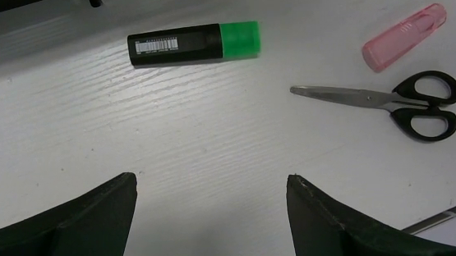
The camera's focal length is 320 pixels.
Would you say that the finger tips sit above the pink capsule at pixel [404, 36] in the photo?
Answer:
no
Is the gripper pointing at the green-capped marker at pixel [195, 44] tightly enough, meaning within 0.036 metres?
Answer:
yes
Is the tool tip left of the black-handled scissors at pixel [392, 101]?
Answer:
yes
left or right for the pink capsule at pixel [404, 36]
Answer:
right
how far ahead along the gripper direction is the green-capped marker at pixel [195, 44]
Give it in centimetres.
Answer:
13.8 centimetres
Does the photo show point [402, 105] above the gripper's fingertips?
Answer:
yes
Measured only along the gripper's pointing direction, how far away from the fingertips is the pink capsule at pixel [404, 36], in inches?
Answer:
6.7 inches
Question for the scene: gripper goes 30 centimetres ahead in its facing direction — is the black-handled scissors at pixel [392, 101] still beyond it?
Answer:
no
